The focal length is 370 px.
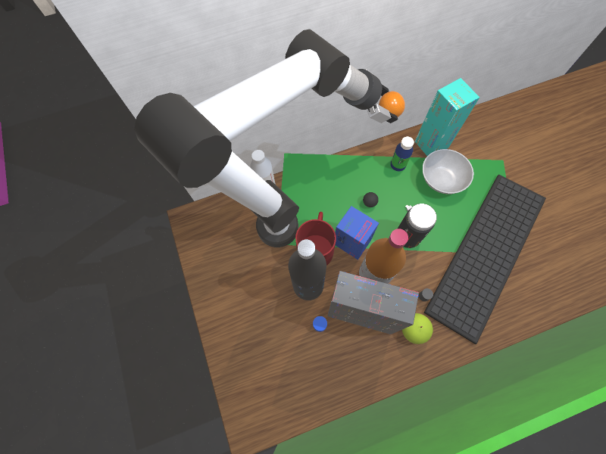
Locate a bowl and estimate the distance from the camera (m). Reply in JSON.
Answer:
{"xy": [448, 171], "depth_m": 1.005}

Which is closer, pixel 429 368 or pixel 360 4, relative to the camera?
pixel 429 368

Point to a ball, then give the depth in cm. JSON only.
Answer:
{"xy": [370, 200], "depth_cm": 94.4}

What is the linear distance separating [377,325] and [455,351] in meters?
0.21

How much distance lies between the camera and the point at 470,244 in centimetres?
91.7

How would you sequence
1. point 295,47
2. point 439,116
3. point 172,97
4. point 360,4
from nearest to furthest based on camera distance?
point 172,97 < point 295,47 < point 439,116 < point 360,4

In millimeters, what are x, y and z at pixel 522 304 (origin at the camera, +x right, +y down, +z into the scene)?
(521, 184, 879)

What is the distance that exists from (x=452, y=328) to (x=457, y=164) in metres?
0.43

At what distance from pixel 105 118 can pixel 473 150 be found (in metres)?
2.03

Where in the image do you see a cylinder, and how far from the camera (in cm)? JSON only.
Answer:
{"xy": [426, 294], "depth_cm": 86.2}

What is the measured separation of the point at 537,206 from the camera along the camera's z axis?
37.36 inches

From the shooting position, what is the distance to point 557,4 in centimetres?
128.8

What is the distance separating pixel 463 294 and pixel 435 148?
382 mm

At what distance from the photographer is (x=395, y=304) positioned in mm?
680

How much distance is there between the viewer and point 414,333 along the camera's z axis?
0.81 meters

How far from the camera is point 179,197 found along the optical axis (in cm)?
197.0

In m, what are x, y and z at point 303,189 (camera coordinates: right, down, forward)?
(0.001, -0.101, 1.001)

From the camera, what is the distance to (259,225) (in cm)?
92.9

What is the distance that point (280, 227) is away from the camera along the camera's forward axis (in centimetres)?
83.2

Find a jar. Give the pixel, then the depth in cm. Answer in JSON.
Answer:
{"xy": [418, 223], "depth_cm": 81.1}

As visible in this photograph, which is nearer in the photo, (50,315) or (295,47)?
(295,47)
